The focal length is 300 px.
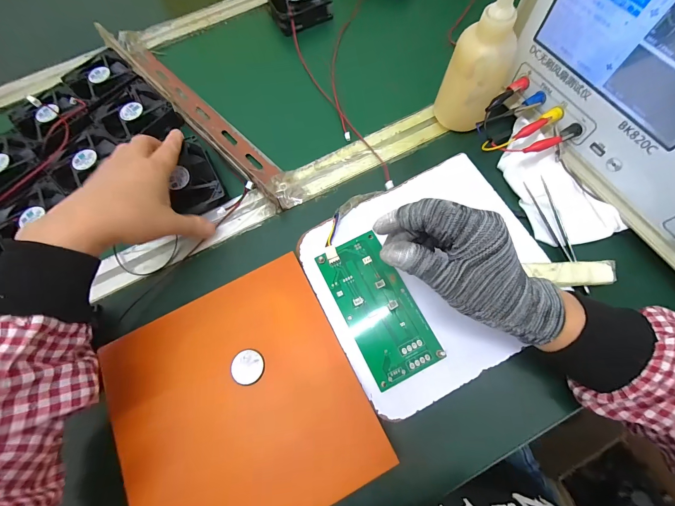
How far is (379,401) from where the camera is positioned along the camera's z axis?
0.257 m

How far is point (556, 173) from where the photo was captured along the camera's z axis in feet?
1.026

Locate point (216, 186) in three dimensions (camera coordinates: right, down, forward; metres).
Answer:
(-0.131, -0.072, 0.332)

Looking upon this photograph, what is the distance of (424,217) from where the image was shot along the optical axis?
0.714 ft

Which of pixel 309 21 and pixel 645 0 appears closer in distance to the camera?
pixel 645 0

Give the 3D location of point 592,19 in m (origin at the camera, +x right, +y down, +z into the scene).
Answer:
(0.211, -0.193, 0.250)

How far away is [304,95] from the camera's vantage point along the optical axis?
1.670ft

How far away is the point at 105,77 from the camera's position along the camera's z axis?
1.331 ft

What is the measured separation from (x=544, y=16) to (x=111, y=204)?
41.2 cm

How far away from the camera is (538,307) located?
0.221 metres

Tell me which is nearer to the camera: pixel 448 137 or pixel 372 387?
pixel 372 387

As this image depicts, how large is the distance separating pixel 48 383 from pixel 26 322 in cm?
4.1

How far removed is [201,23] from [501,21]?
43.0 centimetres

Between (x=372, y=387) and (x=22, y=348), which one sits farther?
(x=372, y=387)

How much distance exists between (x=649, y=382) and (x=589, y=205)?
0.171 m

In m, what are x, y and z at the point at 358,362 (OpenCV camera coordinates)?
(0.019, 0.097, 0.268)

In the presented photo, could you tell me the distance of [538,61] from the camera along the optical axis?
0.994ft

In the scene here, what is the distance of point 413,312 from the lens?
0.916 feet

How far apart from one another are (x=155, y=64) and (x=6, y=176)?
23.5 cm

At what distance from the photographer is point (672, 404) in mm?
204

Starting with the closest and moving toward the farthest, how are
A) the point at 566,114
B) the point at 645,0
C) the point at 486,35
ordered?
the point at 645,0 → the point at 486,35 → the point at 566,114

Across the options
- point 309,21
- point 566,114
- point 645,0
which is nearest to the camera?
point 645,0

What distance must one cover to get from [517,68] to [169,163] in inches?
14.72
